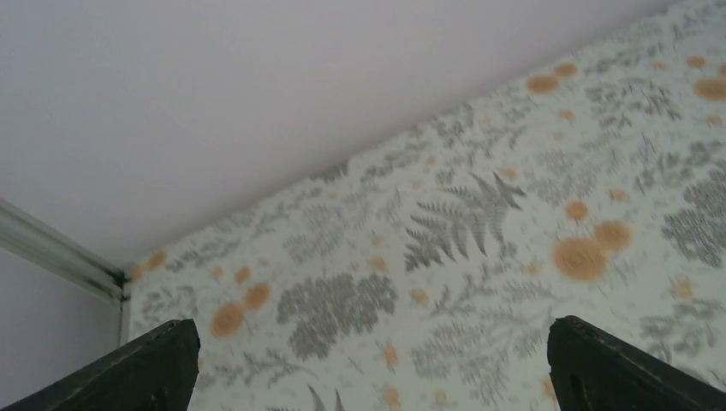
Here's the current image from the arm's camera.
Question: In this image, which is closer: pixel <131, 193> or pixel <647, 281>? Answer in a sentence.
Answer: The closer one is pixel <647, 281>.

Question: Judging from the image, how far is pixel <131, 193> from pixel <433, 181>? Answer in a sentence.
Answer: It's about 0.365 m.

Question: Give the depth of pixel <433, 181> relative to the camera. Tell me briefly.
Answer: 0.446 m or so.

Question: If I'm looking through this camera, how far away is pixel <155, 194>? Tell me briefly.
Answer: Estimated at 0.457 m.

Question: how far away is pixel <311, 47> from the camera in this shot
Tell me briefly.
Answer: Roughly 0.399 m from the viewpoint.

